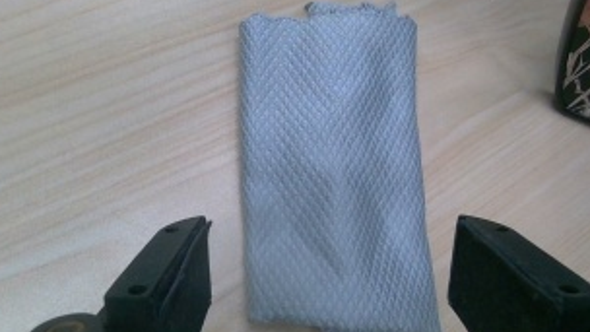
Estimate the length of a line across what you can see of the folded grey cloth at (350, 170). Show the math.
Real size ≈ 7.0 cm
Edges: (241, 178), (419, 166)
Size in pixels = √((419 − 241)² + (178 − 166)²) = 178 px
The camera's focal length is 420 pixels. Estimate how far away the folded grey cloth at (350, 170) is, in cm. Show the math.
Depth = focal length × real size / size in pixels = 420 × 7.0 / 178 = 16.5 cm
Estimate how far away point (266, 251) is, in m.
0.15
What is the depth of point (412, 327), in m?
0.14
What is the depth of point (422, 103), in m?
0.19
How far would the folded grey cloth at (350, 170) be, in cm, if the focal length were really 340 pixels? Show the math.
Depth = focal length × real size / size in pixels = 340 × 7.0 / 178 = 13.4 cm
